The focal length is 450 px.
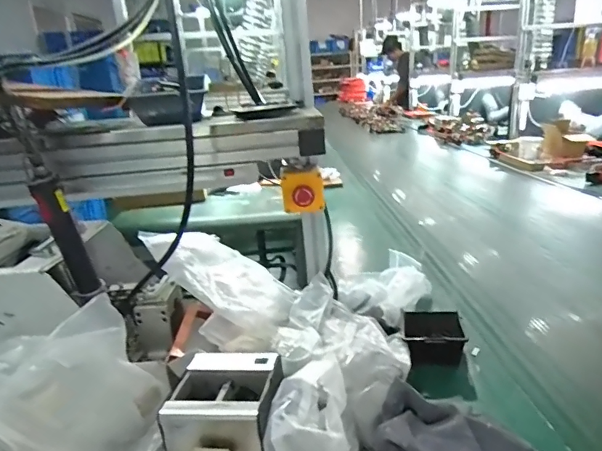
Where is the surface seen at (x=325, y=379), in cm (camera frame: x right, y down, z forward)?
(3.3, 20.2, 58.0)

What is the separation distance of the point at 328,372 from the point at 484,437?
0.818ft

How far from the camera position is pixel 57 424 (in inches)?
21.94

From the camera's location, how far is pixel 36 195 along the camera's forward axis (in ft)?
2.01

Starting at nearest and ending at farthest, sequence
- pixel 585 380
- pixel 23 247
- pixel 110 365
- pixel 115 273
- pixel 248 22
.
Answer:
pixel 110 365
pixel 23 247
pixel 115 273
pixel 585 380
pixel 248 22

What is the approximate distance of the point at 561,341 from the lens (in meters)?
1.85

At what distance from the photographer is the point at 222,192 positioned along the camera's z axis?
7.107ft

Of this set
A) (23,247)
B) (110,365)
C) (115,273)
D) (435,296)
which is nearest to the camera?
(110,365)

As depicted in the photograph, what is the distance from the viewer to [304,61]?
78.1 centimetres

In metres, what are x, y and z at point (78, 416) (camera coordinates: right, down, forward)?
(-0.274, 0.237, 0.570)

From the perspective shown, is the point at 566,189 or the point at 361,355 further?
the point at 566,189

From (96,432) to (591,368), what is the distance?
6.446ft

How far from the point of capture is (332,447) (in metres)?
0.51

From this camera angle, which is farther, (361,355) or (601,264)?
(601,264)

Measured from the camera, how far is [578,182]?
1.98 metres

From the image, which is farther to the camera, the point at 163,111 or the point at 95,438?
the point at 163,111

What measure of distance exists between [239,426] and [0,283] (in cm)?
37.5

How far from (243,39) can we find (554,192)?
1622mm

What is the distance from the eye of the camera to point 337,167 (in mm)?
2523

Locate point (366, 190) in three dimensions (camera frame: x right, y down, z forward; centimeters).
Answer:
(33.3, -17.6, 221.9)

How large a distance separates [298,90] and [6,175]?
1.527ft

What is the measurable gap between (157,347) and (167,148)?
1.140ft

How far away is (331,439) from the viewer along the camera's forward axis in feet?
1.68
